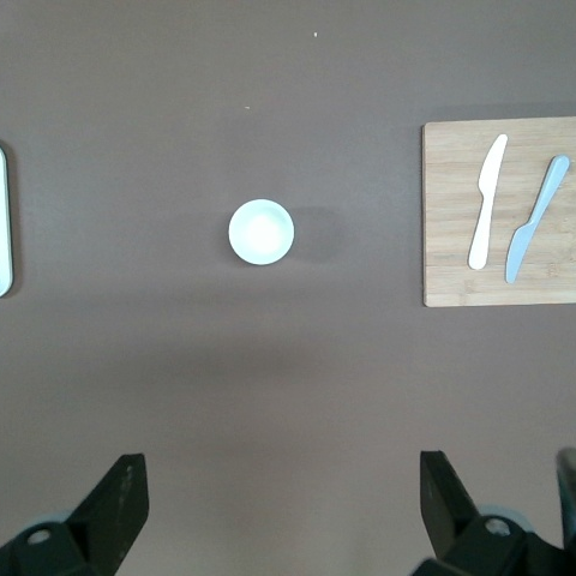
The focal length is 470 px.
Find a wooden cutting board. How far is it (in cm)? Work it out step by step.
Pixel: (570, 264)
Edge pixels: (553, 118), (558, 302)
Size in the image = √((558 − 553)² + (302 − 118)²) = 184 px
Physical size ≈ 23.6 cm
Depth = focal length × physical size / size in the image = 470 × 23.6 / 184 = 60.3 cm
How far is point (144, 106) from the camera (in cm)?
61.0
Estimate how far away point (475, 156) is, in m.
0.590
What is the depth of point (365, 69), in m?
0.594
